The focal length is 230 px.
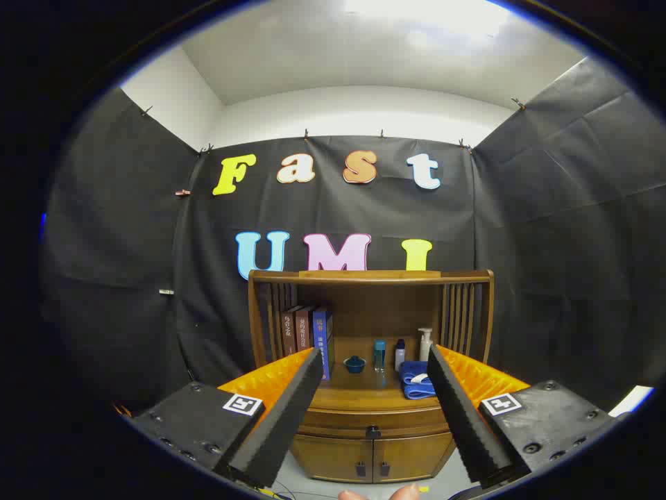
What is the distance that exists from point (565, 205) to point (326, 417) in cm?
115.7

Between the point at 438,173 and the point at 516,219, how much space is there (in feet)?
1.944

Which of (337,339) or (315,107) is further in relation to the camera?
(315,107)

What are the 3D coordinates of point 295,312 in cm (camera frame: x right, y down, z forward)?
(-11.1, 19.7, 61.4)

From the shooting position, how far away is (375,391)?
0.508 meters

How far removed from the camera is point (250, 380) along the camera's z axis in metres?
0.097

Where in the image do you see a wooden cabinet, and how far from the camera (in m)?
(371, 388), 0.525 m

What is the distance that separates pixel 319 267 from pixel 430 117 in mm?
1649

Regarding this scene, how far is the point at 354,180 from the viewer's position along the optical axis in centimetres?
124.2

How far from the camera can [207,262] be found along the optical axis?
3.762 ft

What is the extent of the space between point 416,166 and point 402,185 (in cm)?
21.1

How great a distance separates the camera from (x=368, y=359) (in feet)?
2.356

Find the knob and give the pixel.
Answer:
[372,432]

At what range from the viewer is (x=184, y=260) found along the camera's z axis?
3.768ft

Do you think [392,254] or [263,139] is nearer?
[392,254]

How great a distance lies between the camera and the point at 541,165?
64.1cm

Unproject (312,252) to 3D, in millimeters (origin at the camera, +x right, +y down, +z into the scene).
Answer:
(-102, 13, 1121)

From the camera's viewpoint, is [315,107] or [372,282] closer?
[372,282]

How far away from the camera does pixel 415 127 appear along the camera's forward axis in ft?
4.642
